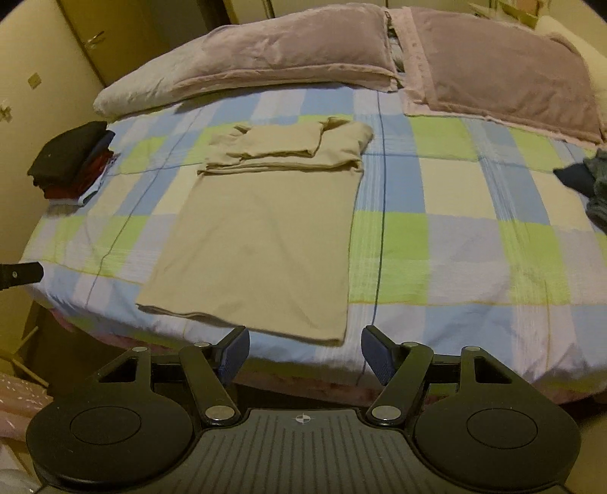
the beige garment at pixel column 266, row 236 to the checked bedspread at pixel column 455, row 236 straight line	326 mm
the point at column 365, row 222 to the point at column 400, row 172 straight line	153 mm
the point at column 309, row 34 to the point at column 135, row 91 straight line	722 mm
